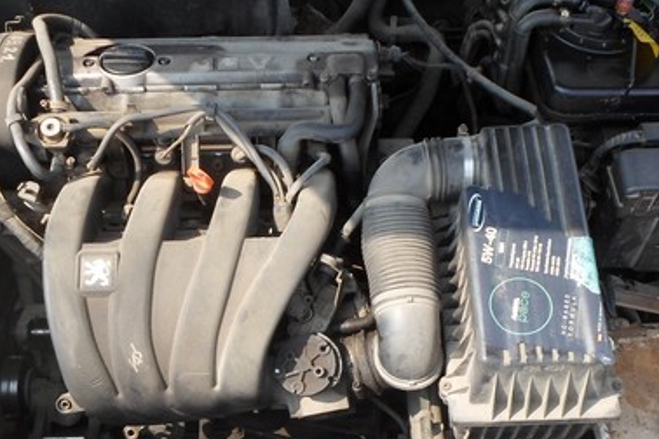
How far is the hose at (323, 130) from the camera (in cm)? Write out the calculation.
Opposite edges: (281, 156), (368, 86)
True size ≈ 13.1 cm
Apparent size = √((368 − 281)² + (156 − 86)²) = 112 px
Focal length ≈ 820 px
Depth = focal length × true size ÷ apparent size = 820 × 13.1 ÷ 112 = 95.9 cm
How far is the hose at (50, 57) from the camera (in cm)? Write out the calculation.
Opposite edges: (41, 14), (58, 111)
True size ≈ 11.6 cm
Apparent size = √((58 − 41)² + (111 − 14)²) = 98 px
Depth = focal length × true size ÷ apparent size = 820 × 11.6 ÷ 98 = 97.1 cm
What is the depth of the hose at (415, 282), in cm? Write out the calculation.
Opposite edges: (435, 138), (389, 386)
True size ≈ 27.9 cm
Apparent size = √((435 − 389)² + (386 − 138)²) = 252 px
Depth = focal length × true size ÷ apparent size = 820 × 27.9 ÷ 252 = 90.8 cm
